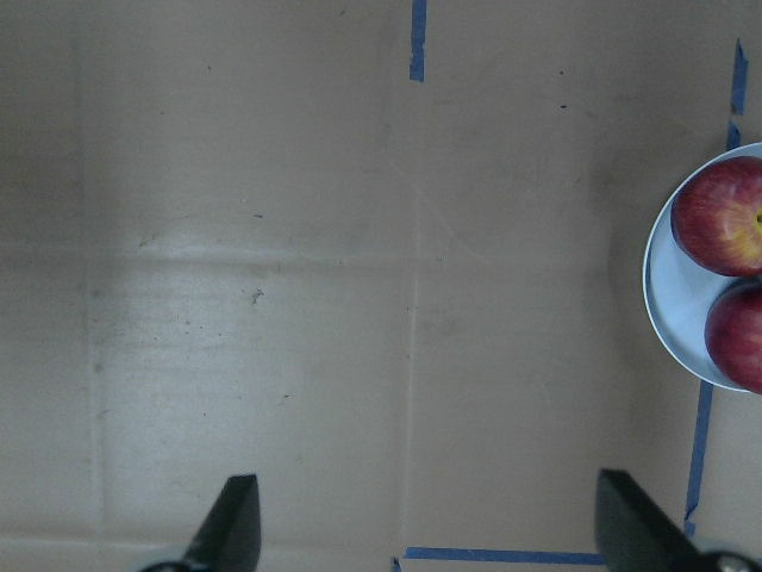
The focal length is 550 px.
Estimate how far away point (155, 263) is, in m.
0.423
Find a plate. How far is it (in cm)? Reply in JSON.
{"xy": [681, 291], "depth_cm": 41.5}
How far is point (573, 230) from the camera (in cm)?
41.8
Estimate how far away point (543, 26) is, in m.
0.397
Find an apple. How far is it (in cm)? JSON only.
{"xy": [718, 205], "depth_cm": 34.9}
